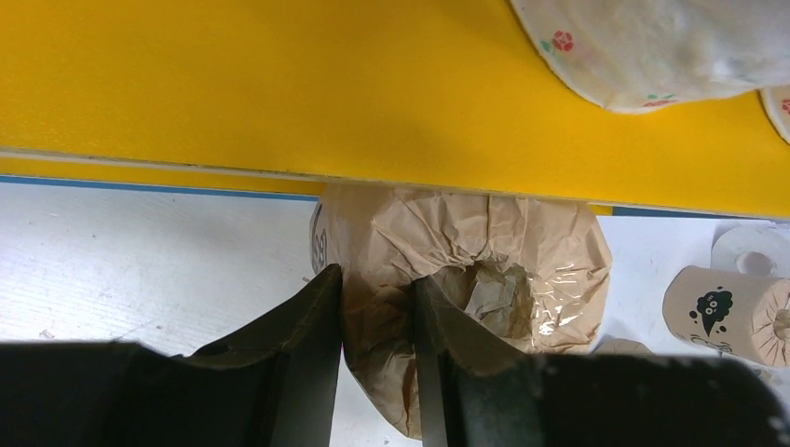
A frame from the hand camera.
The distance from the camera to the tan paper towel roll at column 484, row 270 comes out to 14.6 cm.
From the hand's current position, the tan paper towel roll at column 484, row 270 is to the right.
